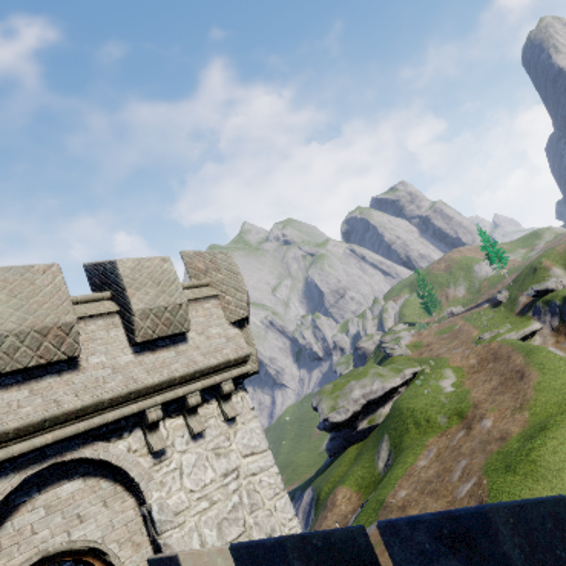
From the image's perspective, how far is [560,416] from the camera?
3045 cm

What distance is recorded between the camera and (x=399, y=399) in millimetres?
50059

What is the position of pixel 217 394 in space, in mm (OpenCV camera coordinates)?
(-1473, 2630, 12223)

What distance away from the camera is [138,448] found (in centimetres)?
1053

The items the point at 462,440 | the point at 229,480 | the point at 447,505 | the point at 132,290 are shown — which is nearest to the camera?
the point at 132,290

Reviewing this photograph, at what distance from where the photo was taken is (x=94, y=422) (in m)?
9.75

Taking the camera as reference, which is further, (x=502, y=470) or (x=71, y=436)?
(x=502, y=470)

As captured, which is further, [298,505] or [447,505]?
[298,505]

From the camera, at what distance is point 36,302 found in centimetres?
937

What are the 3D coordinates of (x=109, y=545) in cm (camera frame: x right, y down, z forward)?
(-304, 471, 977)

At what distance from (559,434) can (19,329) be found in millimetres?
30935

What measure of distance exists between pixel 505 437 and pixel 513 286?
41.5 metres

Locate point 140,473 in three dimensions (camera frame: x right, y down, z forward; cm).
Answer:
(-266, 364, 1026)

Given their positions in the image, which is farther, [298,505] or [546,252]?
[546,252]

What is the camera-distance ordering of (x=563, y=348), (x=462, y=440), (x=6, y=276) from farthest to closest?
(x=563, y=348) > (x=462, y=440) > (x=6, y=276)

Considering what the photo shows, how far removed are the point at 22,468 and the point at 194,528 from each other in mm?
3488

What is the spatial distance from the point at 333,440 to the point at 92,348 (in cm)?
5479

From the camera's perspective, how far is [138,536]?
33.2ft

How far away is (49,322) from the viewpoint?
30.8 ft

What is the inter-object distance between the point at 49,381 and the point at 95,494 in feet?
7.67

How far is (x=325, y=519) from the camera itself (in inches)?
1811

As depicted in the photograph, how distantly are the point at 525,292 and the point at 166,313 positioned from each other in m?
64.0

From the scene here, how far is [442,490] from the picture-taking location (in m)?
33.2
